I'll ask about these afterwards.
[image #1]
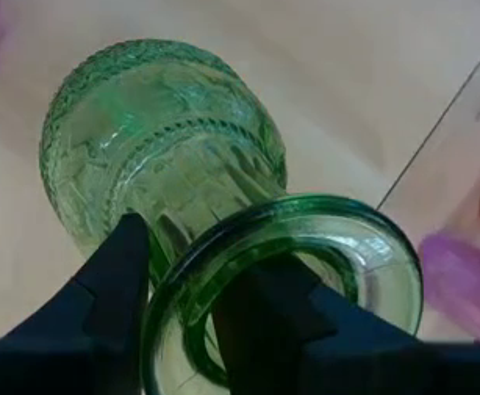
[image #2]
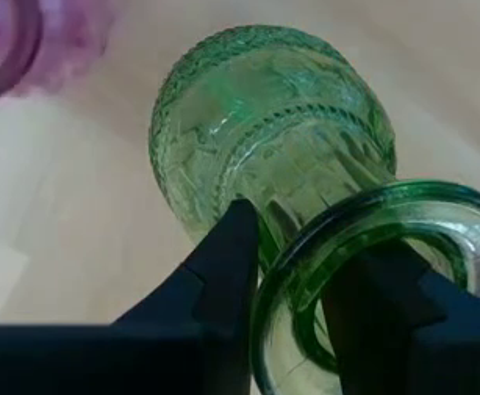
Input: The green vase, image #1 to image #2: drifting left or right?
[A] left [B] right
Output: [B] right
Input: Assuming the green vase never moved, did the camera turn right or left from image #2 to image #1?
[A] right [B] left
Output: [A] right
